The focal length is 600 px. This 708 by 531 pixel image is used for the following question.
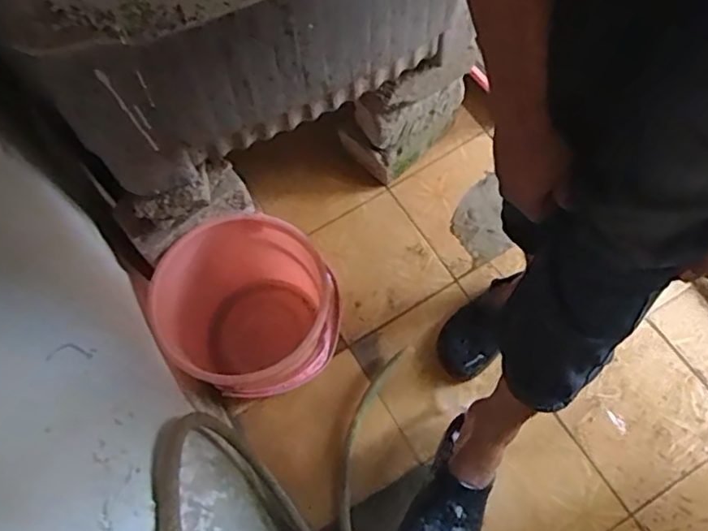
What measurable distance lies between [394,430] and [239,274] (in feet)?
1.315

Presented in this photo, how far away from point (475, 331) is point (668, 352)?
1.152 ft

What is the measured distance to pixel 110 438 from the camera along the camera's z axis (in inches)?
20.94

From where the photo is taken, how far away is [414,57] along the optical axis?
925 millimetres

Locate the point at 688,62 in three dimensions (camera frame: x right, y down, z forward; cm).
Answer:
(25.3, -15.3, 45.1)

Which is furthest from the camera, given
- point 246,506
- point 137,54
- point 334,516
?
point 334,516

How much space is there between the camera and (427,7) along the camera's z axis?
81.2 cm

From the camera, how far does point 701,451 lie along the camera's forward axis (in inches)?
39.75

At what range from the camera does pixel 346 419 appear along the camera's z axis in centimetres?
106.5

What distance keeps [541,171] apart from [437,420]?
2.006 feet

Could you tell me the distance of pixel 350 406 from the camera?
3.544 feet

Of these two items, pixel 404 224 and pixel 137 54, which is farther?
pixel 404 224

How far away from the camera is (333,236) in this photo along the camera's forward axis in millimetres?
1196

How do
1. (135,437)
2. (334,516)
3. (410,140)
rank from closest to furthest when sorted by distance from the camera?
(135,437), (334,516), (410,140)

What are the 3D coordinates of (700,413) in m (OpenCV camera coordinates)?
(0.601, 0.257, 1.036)

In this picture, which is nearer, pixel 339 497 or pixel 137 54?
pixel 137 54

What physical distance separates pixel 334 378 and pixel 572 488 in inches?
17.69

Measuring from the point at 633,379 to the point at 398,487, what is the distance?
0.460 meters

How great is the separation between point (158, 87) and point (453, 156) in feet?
2.314

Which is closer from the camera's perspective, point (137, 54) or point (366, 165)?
point (137, 54)

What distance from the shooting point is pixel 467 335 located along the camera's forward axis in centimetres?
107.6

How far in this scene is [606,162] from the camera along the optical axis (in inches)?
20.22

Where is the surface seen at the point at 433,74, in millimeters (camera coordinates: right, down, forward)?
(139, -332, 1038)
